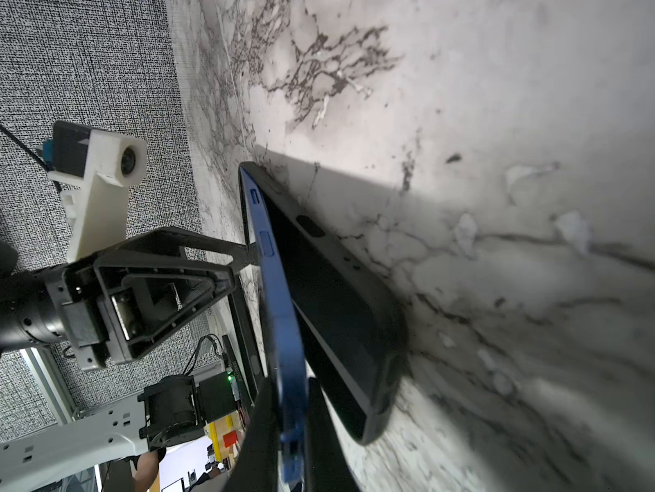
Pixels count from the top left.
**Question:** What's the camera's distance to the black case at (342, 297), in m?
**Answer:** approximately 0.10 metres

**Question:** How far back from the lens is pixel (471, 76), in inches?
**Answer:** approximately 2 inches

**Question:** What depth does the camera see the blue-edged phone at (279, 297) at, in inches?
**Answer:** approximately 3 inches

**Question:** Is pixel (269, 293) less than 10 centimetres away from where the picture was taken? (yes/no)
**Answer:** yes

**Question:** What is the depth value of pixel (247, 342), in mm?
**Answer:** approximately 297 millimetres

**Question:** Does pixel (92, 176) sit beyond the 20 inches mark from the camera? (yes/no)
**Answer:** no

